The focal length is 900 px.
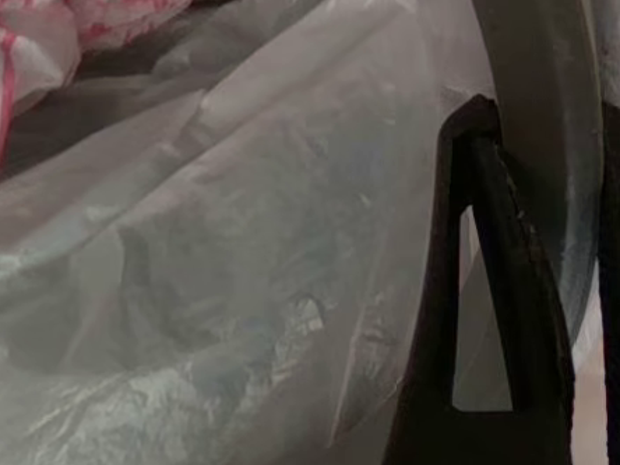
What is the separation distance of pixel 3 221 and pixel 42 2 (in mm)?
53

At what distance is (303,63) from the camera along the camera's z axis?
20.2 cm

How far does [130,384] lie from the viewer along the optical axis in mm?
201

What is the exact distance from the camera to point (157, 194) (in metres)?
0.209

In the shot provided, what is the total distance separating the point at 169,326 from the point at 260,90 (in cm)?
5.5

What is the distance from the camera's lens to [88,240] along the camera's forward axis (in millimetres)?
211

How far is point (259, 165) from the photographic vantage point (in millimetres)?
202

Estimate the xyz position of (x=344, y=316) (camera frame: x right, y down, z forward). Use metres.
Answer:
(0.008, 0.016, 0.184)

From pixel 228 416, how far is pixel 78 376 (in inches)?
1.34

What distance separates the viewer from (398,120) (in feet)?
0.606

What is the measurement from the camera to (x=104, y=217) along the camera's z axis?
21.1cm

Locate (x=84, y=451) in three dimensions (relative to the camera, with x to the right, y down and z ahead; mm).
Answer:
(-45, 45, 202)

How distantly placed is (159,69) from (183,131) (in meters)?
0.030

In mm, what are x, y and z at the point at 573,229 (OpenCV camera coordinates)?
(34, 0, 112)

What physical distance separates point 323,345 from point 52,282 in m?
0.064

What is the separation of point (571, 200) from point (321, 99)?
0.096 metres

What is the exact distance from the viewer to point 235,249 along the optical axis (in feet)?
0.661

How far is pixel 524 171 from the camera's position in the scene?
0.363 feet
